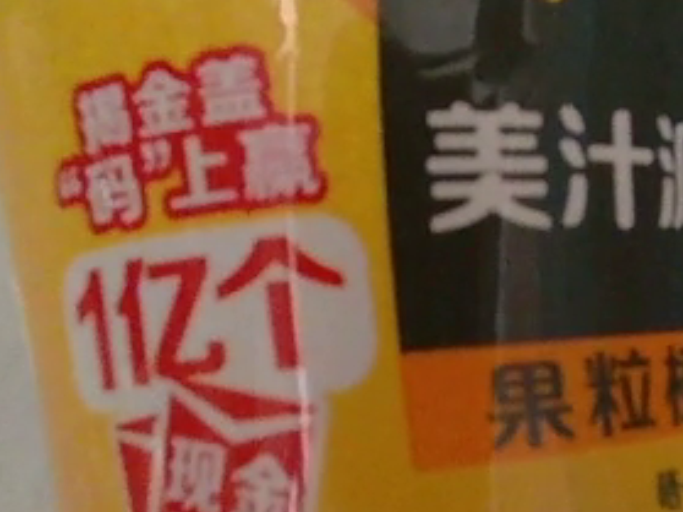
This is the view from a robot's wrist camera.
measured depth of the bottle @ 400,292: 6 centimetres
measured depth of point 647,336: 6 centimetres
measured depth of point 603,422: 6 centimetres
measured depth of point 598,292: 6 centimetres
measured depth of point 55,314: 7 centimetres
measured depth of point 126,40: 6 centimetres
